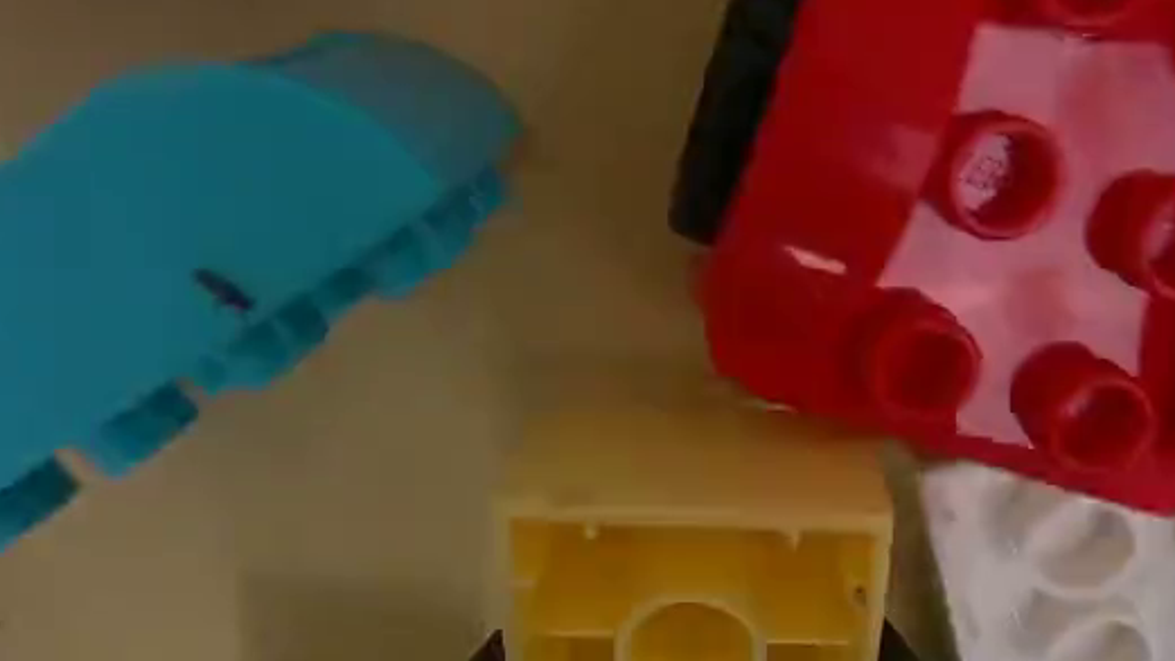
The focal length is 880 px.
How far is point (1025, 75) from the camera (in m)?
0.068
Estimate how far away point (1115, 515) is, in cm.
9.2
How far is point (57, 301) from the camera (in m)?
0.069
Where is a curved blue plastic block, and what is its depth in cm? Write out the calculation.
Position in the image: (174, 262)
Edge pixels: (90, 94), (269, 382)
Apparent span = sqrt((269 - 90)^2 + (382 - 94)^2) = 339 px
True span: about 2.6 cm
Depth = focal length * true span / apparent span = 880 * 2.6 / 339 = 6.7 cm
